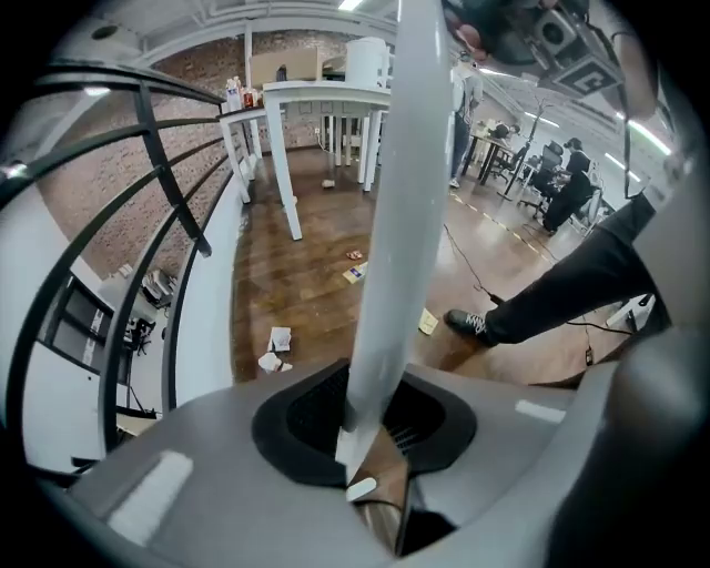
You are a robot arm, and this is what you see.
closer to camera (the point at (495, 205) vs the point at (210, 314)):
the point at (210, 314)
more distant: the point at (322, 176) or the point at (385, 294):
the point at (322, 176)
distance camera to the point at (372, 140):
1.075 meters
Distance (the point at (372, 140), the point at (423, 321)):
1.326 meters
